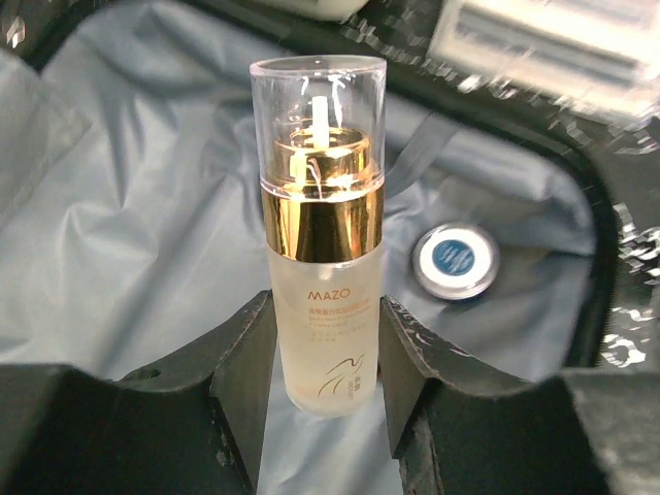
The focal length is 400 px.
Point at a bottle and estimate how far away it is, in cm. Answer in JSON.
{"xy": [317, 103], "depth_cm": 8.9}
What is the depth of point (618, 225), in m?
0.253
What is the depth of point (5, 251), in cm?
29.6
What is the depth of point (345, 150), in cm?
9.4
